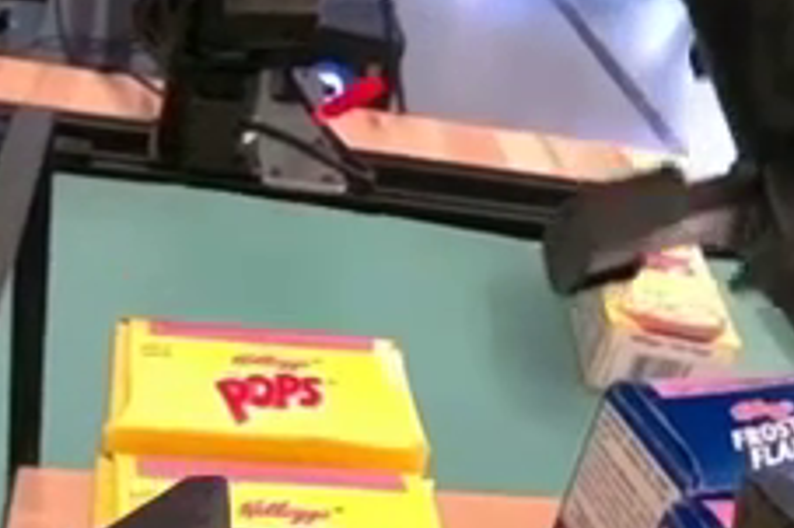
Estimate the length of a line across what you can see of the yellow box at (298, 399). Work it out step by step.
True size ~ 6.7 cm
Endpoints: (114, 385), (414, 408)
Size in the image = sqrt((414 - 114)**2 + (408 - 385)**2) = 301 px
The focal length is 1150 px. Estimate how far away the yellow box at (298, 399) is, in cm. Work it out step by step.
Distance from the camera = focal length * true size / size in the image = 1150 * 6.7 / 301 = 25.6 cm
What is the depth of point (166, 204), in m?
0.650
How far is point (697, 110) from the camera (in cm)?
339.1
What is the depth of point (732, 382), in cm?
29.8
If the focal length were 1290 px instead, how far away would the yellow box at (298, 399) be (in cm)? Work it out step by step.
Distance from the camera = focal length * true size / size in the image = 1290 * 6.7 / 301 = 28.7 cm
